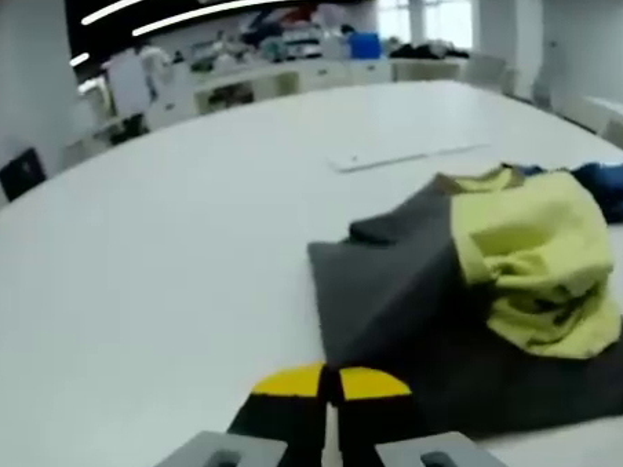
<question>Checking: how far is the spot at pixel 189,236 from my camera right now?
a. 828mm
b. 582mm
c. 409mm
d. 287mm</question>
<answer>d</answer>
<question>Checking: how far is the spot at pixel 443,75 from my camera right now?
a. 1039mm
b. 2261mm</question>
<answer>b</answer>
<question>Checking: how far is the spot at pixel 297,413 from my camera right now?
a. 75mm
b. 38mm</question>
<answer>a</answer>
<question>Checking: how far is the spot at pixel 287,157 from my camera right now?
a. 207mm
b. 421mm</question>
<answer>b</answer>
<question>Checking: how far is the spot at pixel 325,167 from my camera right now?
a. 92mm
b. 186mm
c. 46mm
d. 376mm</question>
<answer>d</answer>
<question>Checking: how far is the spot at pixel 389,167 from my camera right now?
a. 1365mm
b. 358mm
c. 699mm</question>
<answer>b</answer>
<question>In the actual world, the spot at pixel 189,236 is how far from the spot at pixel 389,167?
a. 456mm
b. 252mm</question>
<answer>b</answer>
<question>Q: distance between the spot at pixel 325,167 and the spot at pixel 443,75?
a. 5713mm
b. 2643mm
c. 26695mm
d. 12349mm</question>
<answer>b</answer>
